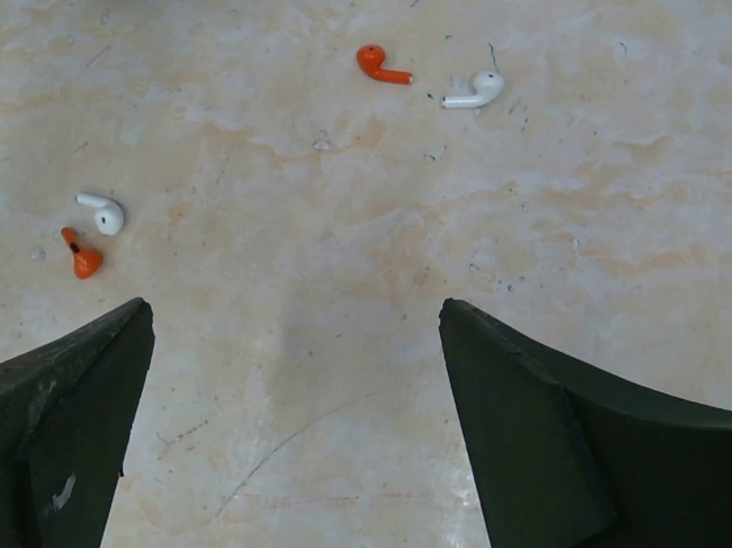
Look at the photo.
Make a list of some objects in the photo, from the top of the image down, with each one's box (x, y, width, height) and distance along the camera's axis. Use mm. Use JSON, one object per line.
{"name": "orange earbud", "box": [356, 44, 56, 41], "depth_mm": 272}
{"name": "white earbud", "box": [441, 71, 63, 38], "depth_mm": 262}
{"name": "white earbud", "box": [76, 192, 48, 43], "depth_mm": 274}
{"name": "orange earbud", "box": [62, 228, 41, 52], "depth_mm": 271}

